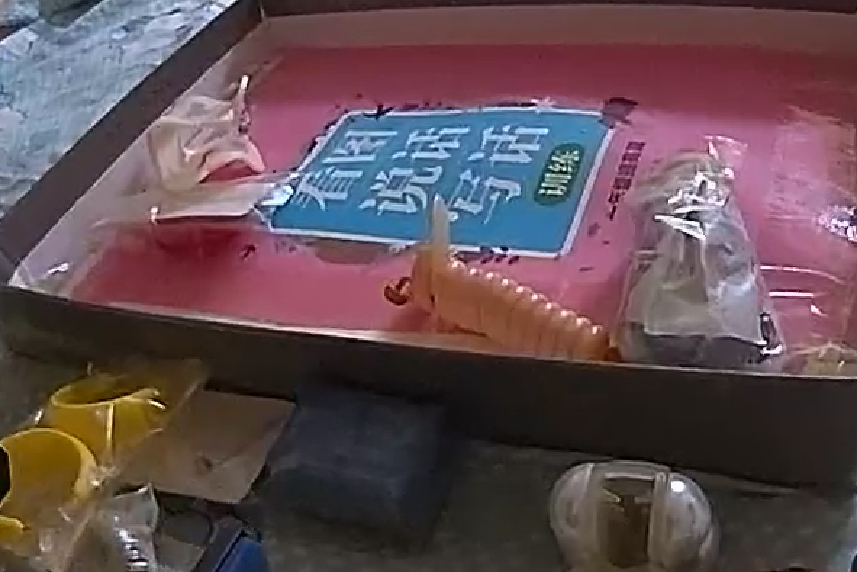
**Could the gripper sweep through the whole right half of the photo and hit the pearly clip?**
yes

**In a 1x2 grid whose cells are indexed by increasing x, which cell contains the pearly clip, column 1 or column 0?**
column 1

